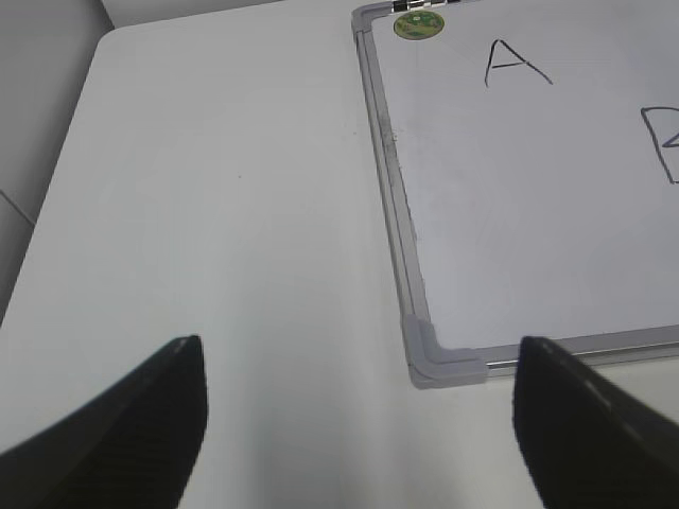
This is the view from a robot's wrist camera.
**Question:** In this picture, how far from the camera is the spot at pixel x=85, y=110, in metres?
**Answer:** Approx. 0.584 metres

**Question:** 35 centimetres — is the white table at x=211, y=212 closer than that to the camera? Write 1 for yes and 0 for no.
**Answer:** 0

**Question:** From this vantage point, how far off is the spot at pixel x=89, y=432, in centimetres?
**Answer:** Approx. 8.1 centimetres

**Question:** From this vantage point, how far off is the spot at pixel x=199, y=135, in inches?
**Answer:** Approx. 21.1 inches

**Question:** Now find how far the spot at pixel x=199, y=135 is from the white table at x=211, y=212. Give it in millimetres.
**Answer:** Approx. 109 millimetres

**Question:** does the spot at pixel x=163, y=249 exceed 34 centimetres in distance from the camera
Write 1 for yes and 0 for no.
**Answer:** 1

